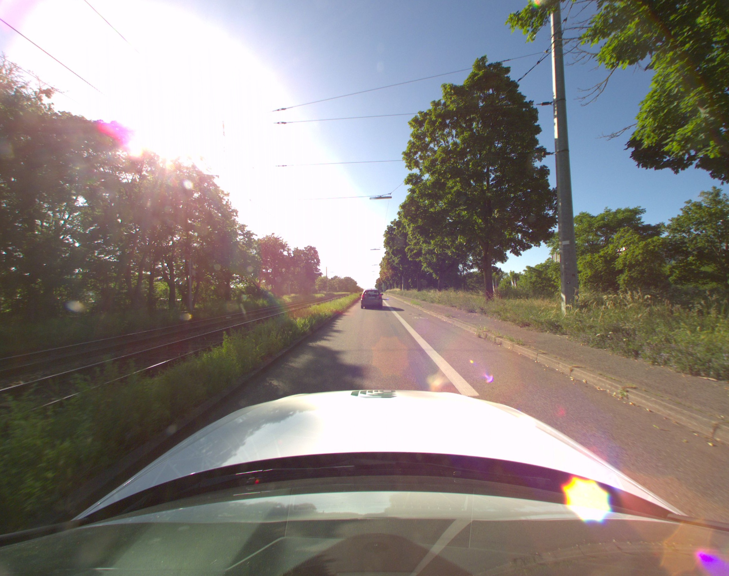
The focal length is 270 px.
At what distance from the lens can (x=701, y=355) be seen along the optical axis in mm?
4257

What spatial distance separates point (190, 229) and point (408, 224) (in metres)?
17.9

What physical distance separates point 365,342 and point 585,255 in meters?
39.1

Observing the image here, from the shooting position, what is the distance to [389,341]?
770cm

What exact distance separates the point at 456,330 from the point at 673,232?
32.7 m

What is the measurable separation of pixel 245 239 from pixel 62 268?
28.0 metres

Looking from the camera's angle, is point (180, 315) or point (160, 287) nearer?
point (180, 315)

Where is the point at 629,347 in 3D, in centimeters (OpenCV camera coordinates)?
(511, 118, 535)

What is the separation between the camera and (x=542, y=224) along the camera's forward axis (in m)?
12.7

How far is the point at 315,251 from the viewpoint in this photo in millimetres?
74510

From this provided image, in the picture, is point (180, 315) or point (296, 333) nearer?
point (296, 333)

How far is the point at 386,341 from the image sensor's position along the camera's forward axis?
7.60 m

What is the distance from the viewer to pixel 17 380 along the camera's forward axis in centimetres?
489

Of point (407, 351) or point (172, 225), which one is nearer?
point (407, 351)

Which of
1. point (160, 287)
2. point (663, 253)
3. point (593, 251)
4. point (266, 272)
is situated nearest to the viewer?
point (663, 253)

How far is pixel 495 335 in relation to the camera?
791 cm

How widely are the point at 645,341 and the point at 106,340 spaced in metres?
14.7

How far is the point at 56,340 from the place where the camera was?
846 centimetres

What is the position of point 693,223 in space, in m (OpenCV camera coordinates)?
(29.60, -5.70, 24.88)

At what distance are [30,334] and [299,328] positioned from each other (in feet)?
25.9

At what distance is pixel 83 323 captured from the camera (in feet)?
32.1

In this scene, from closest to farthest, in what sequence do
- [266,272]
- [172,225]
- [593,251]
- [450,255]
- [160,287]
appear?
[172,225]
[450,255]
[593,251]
[160,287]
[266,272]

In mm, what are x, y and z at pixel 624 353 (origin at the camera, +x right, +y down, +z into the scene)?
(4975, 1287, 5329)
